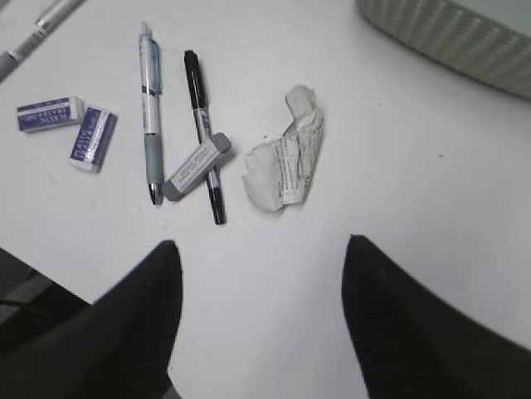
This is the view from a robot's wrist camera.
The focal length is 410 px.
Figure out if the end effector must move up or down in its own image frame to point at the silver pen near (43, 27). Up in the wrist-cam view.
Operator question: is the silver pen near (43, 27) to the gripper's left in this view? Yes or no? yes
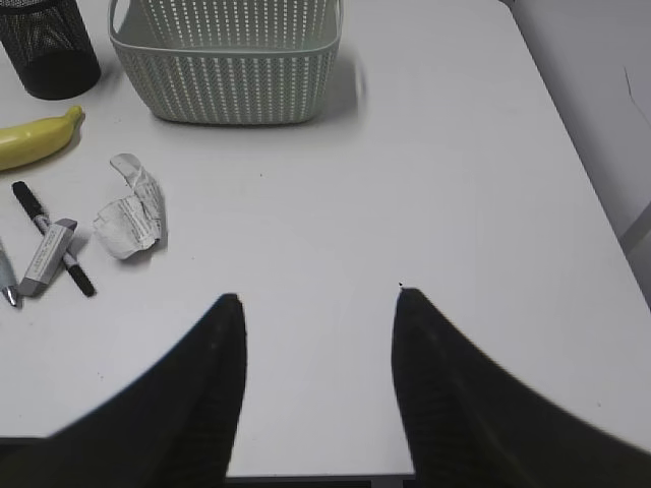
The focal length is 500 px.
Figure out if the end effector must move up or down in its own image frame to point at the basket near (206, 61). Up in the wrist-cam view.
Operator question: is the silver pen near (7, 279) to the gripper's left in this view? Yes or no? yes
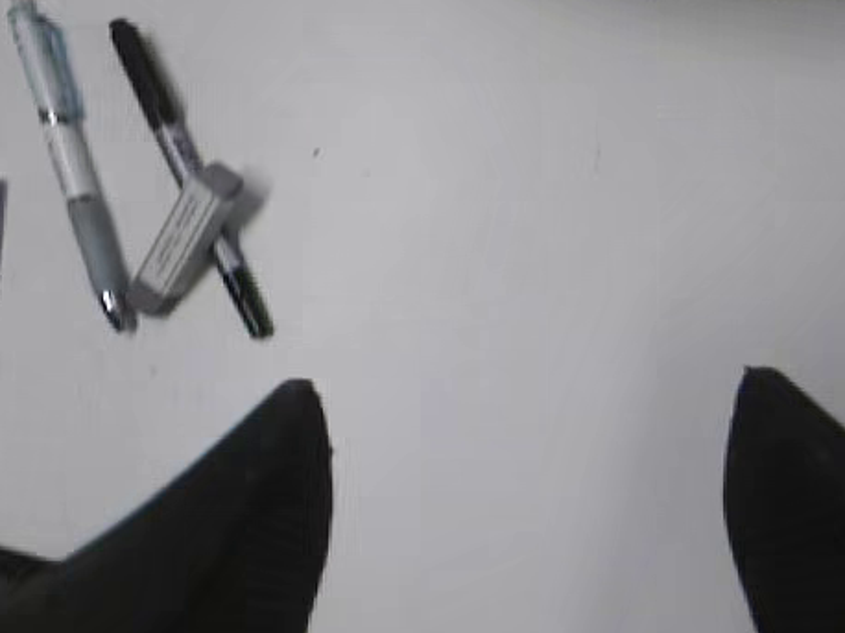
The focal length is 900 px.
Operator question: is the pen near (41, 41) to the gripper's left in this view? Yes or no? yes
